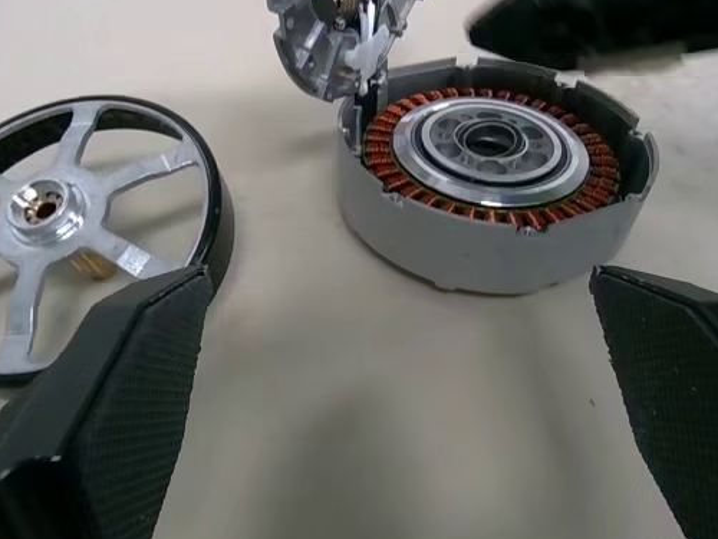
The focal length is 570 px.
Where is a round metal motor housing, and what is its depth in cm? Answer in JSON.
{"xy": [458, 252], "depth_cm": 14.6}
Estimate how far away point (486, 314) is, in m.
0.15
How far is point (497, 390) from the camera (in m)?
0.13
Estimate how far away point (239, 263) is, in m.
0.16
